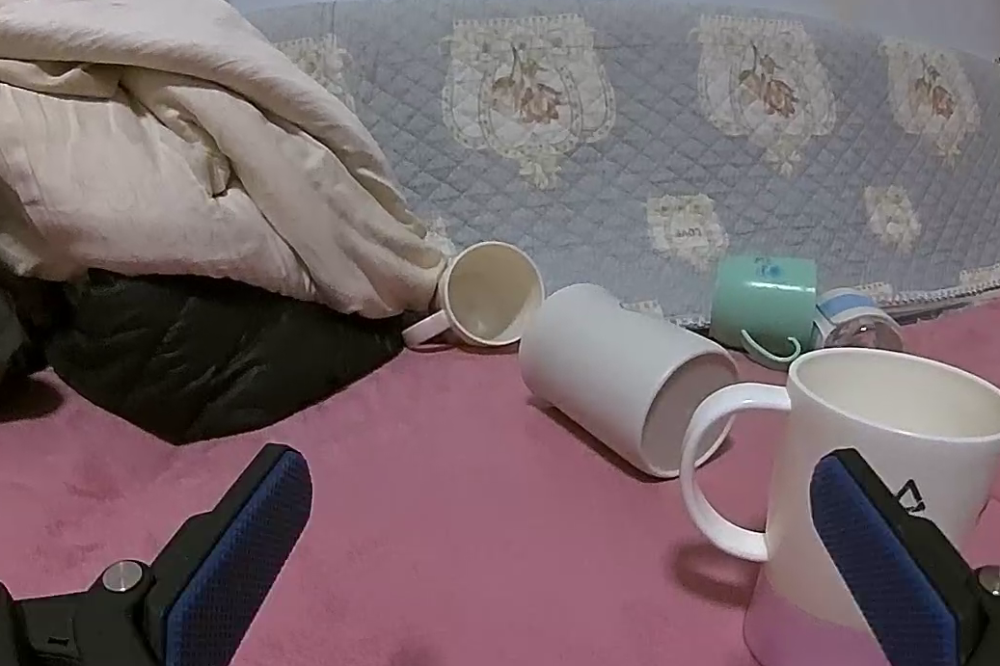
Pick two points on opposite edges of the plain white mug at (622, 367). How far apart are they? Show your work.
Real span: about 7.3 cm
Endpoints: (582, 429), (656, 317)
Span in the image = sqrt((656 - 582)^2 + (429 - 317)^2) = 134 px
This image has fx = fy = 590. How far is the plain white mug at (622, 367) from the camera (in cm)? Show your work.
Depth = focal length * real span / span in the image = 590 * 7.3 / 134 = 32.1 cm
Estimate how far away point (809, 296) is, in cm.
46.8
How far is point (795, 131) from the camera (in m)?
0.673
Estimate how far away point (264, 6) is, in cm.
65.9
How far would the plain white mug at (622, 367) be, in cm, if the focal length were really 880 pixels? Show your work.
Depth = focal length * real span / span in the image = 880 * 7.3 / 134 = 47.9 cm
